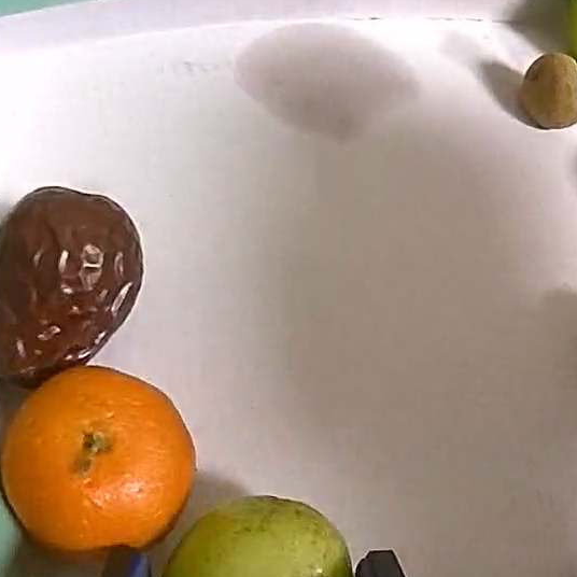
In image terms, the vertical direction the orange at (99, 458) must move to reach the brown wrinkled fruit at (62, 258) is up.
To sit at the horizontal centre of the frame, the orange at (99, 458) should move right.
